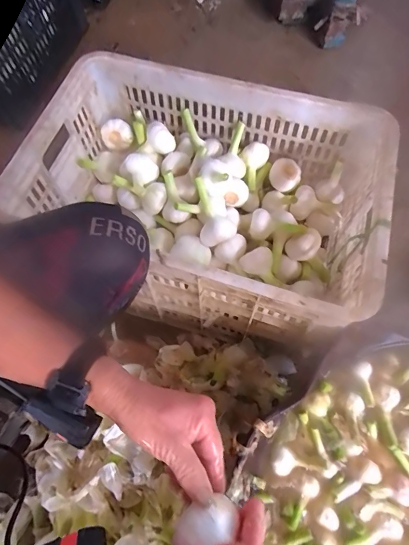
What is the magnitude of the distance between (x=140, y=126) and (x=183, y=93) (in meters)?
0.092

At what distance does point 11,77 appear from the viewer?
2.753 feet

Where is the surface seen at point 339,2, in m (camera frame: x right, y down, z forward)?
(0.347, -0.689, 0.917)

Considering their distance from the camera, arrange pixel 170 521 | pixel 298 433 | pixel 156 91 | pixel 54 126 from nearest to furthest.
pixel 170 521, pixel 298 433, pixel 54 126, pixel 156 91

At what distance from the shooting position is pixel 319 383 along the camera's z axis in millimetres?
521

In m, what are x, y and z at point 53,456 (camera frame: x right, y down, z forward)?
(-0.242, 0.296, 0.542)

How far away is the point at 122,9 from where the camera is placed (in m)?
1.087

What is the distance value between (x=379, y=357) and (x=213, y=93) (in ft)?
1.670

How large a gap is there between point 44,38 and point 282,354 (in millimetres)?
964

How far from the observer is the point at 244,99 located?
581mm

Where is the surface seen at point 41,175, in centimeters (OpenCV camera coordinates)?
(-25.0, -14.8, 54.6)

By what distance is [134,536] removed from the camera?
463 mm

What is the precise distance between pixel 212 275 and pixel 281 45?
0.937 metres

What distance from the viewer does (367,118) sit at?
0.534 meters

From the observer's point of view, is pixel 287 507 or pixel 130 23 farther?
pixel 130 23

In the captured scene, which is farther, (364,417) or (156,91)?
(156,91)

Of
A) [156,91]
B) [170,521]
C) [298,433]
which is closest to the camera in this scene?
[170,521]

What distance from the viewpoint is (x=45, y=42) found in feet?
3.026

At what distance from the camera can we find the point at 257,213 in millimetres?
580

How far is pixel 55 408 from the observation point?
0.333 meters

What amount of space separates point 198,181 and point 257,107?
0.539 ft

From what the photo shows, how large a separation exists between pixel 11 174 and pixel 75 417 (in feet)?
1.145

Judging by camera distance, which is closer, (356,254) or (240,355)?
(356,254)
